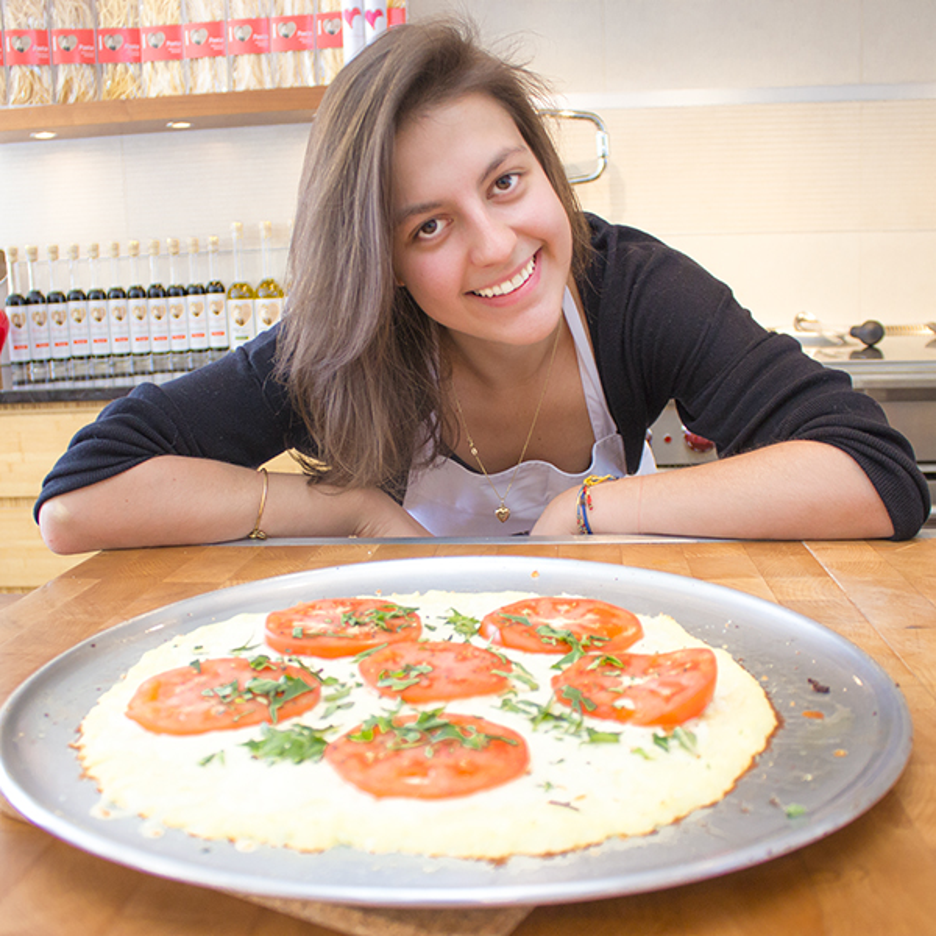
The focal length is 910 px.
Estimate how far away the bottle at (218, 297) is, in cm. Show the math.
Endpoints: (212, 236), (219, 356)
Actual span ≈ 36.3 cm
Span in pixels = √((219 − 212)² + (356 − 236)²) = 120 px
Distance = focal length × actual span ÷ span in pixels = 910 × 36.3 ÷ 120 = 275.3 cm
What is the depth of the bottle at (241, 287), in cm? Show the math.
Endpoints: (241, 222), (240, 346)
Actual span ≈ 36.7 cm
Span in pixels = √((241 − 240)² + (346 − 222)²) = 124 px
Distance = focal length × actual span ÷ span in pixels = 910 × 36.7 ÷ 124 = 269.3 cm
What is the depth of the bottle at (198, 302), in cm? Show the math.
Endpoints: (194, 237), (199, 367)
Actual span ≈ 38.6 cm
Span in pixels = √((199 − 194)² + (367 − 237)²) = 130 px
Distance = focal length × actual span ÷ span in pixels = 910 × 38.6 ÷ 130 = 270.2 cm
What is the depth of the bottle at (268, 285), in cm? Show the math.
Endpoints: (268, 221), (268, 330)
Actual span ≈ 33.6 cm
Span in pixels = 330 − 221 = 109 px
Distance = focal length × actual span ÷ span in pixels = 910 × 33.6 ÷ 109 = 280.5 cm
